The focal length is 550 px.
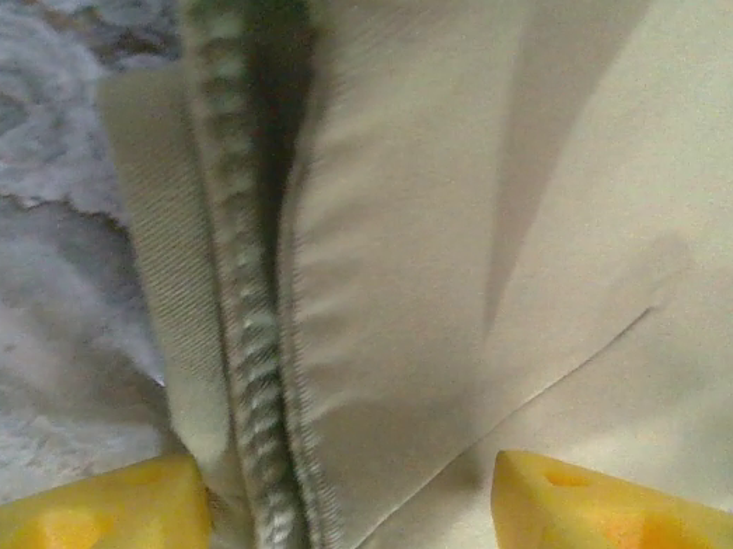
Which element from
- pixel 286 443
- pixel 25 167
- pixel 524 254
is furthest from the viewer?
pixel 524 254

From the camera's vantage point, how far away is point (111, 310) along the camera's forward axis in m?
0.076

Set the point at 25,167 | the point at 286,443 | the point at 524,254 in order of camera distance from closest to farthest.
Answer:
1. the point at 25,167
2. the point at 286,443
3. the point at 524,254

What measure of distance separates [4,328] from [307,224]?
0.137 feet

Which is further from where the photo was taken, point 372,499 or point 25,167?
point 372,499

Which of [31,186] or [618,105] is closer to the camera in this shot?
[31,186]

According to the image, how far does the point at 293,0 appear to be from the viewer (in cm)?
6.8

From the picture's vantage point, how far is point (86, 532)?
7.1 cm

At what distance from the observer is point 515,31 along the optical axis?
85 millimetres

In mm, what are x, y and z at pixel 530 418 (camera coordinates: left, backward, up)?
(-35, -119, -31)

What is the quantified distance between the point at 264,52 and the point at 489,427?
8.3 cm

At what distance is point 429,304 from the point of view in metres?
0.095

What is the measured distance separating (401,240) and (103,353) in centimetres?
4.8

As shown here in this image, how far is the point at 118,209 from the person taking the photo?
7.1cm

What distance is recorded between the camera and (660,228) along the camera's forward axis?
0.405 ft

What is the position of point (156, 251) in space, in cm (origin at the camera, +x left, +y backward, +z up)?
(2.7, -7.0, 0.3)

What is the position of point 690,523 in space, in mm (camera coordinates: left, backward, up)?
(-39, -67, -30)

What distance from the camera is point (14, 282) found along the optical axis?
0.222ft

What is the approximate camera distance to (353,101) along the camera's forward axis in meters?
0.074

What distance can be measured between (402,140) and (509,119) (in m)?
0.021

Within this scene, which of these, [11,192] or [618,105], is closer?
[11,192]

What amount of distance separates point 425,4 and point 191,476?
0.076 m

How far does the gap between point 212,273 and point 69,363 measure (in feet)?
0.083
